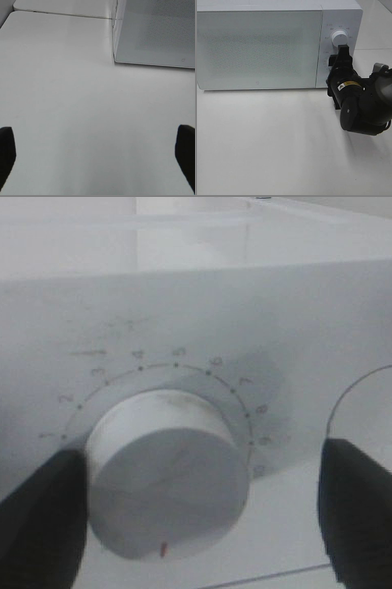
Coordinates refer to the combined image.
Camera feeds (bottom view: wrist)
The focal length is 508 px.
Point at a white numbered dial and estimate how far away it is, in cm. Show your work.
Pixel: (164, 471)
Edges: (88, 475), (250, 472)
Size in pixels = √((250 − 88)² + (475 − 472)²) = 162 px
Physical size ≈ 3.6 cm
Depth = focal length × physical size ÷ size in pixels = 508 × 3.6 ÷ 162 = 11.3 cm
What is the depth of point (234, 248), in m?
0.14
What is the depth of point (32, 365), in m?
0.11
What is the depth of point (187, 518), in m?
0.12
